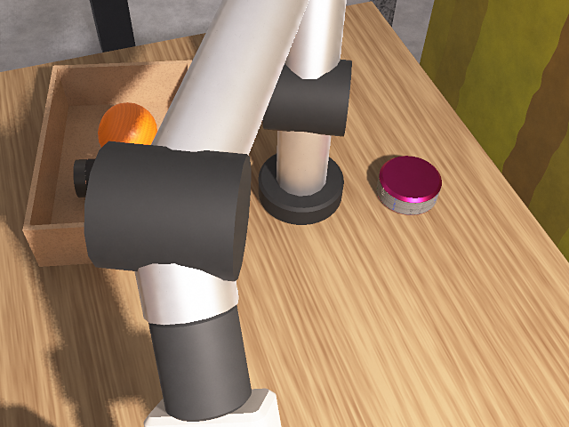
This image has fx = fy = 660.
Q1. Please report the distance between the lens and the can at column 409, row 185. In cm, please. A rough figure will do.
A1. 88

Q2. How much farther from the viewer is the spot at column 68, row 106 than the spot at column 154, row 132? In cm, please. A rough figure will do.
A2. 17

Q3. quick q: the spot at column 454, row 297 farther from cam than the spot at column 197, row 329?
A3. yes

